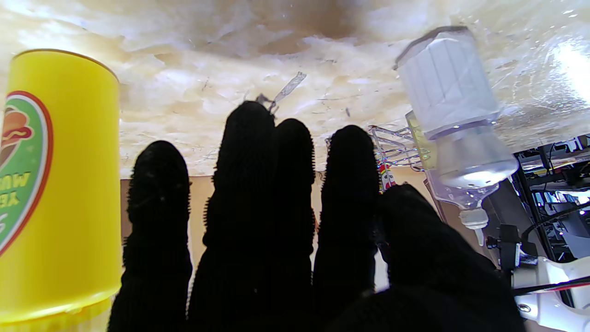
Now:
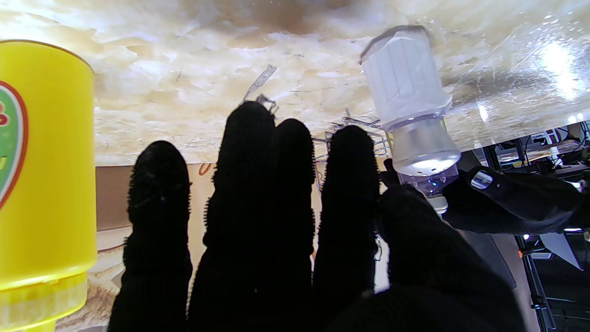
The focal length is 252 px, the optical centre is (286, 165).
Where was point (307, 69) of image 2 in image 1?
[338, 75]
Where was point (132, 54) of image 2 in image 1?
[160, 63]
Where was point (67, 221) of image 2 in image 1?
[91, 241]
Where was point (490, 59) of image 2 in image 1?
[531, 62]
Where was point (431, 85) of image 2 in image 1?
[481, 89]
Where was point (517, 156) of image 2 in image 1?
[540, 163]
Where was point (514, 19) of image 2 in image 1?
[564, 18]
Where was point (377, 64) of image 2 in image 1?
[416, 68]
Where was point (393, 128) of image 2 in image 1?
[437, 137]
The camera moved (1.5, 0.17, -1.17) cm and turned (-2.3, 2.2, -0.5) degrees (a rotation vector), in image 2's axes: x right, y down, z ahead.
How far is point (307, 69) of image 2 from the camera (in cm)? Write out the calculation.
In image 1: (338, 75)
Lens distortion: small
Corrected for the turn = (338, 75) rotated by (2.3, -2.2, 0.5) degrees = (330, 65)
Shift in x = 330 - 307 = 23 px
Pixels from centre = 330 - 286 = 44 px
Depth = (focal length * move right - pixels from centre * move ahead) / shift = (252 * 1.5 - 44 * (-1.17)) / 23 = (378 - (-51.48)) / 23 = 429.48 / 23 = 18.7 cm
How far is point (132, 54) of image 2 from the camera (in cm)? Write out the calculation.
In image 1: (160, 63)
Lens distortion: small
Corrected for the turn = (160, 63) rotated by (2.3, -2.2, 0.5) degrees = (146, 48)
Shift in x = 146 - 132 = 14 px
Pixels from centre = 146 - 286 = -140 px
Depth = (focal length * move right - pixels from centre * move ahead) / shift = (252 * 1.5 - (-140) * (-1.17)) / 14 = (378 - 163.8) / 14 = 214.2 / 14 = 15.3 cm
